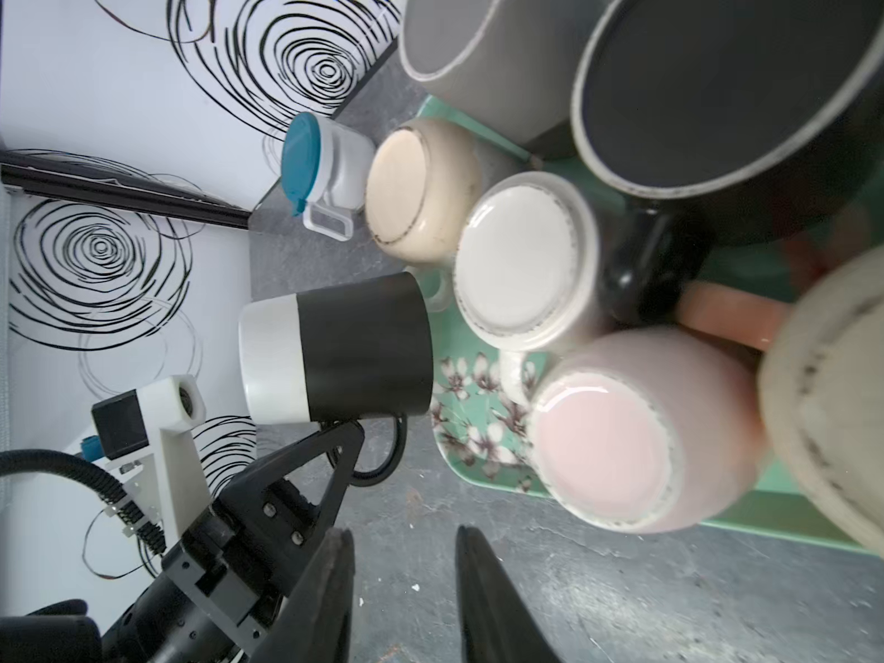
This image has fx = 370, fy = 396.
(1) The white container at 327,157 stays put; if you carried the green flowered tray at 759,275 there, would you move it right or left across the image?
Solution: left
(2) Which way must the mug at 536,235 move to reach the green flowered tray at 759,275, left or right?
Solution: right
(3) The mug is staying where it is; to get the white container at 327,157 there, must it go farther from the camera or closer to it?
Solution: closer
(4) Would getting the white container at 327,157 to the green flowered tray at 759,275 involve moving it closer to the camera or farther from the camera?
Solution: closer
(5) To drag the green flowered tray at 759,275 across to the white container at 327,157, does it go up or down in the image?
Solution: up
